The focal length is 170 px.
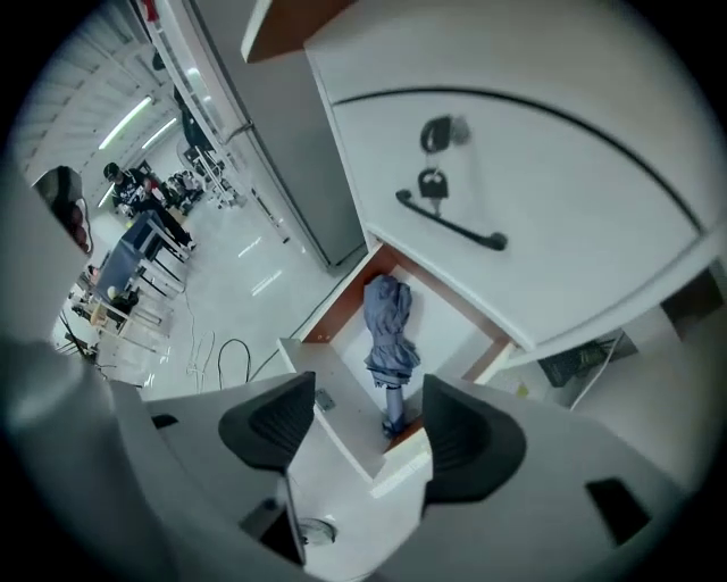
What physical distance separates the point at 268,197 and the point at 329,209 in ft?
0.825

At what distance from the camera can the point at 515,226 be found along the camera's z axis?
0.100m

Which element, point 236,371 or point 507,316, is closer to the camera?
point 507,316

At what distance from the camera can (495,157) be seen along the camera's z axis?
7.6 centimetres

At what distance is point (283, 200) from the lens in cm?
49.9

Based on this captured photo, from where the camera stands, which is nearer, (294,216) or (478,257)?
(478,257)

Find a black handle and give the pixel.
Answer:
[448,223]

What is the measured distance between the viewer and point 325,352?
1.230 feet

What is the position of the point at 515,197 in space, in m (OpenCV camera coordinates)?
(0.102, -0.065, 0.087)

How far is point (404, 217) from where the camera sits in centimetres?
19.9

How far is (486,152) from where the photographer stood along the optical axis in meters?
0.080

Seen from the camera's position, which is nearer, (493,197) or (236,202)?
(493,197)

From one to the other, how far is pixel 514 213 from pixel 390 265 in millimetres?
295

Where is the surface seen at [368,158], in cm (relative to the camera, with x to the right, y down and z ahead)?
(0.2, -15.3, 16.8)

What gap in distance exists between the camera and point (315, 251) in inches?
28.70

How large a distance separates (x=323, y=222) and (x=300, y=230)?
0.343 ft

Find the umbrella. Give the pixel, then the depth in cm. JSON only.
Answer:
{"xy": [390, 332], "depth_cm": 31.7}

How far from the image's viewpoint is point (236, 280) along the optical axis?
1102 mm

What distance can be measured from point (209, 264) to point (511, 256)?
2088mm
